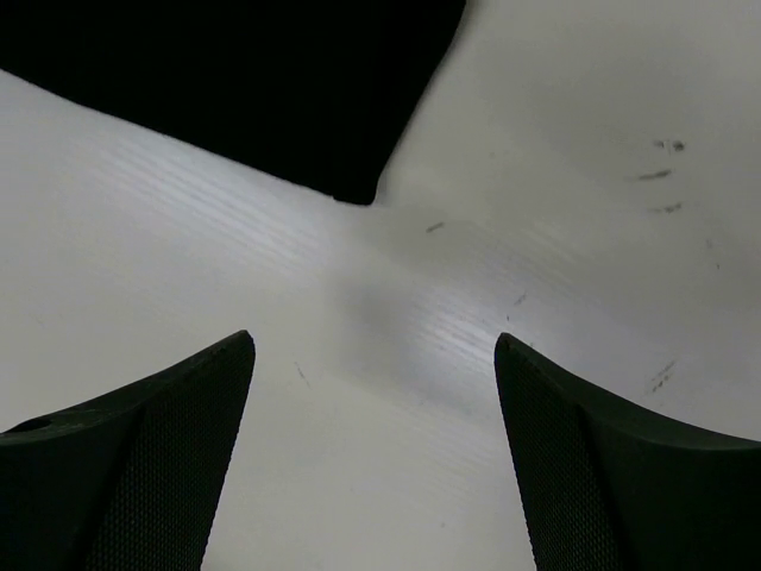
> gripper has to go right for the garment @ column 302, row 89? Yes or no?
no
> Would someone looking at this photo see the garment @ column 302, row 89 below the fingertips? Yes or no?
no
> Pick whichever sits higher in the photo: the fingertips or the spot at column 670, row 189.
the spot at column 670, row 189
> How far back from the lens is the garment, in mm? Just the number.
166
